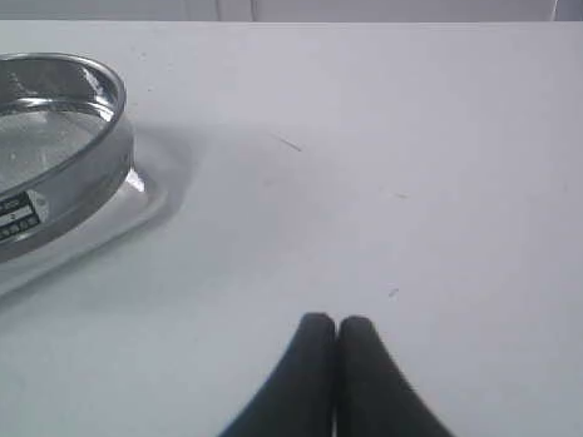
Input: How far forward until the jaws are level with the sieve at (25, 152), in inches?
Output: 14.1 inches
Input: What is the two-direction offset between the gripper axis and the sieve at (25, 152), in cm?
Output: Left by 23.3 centimeters and down by 6.6 centimeters
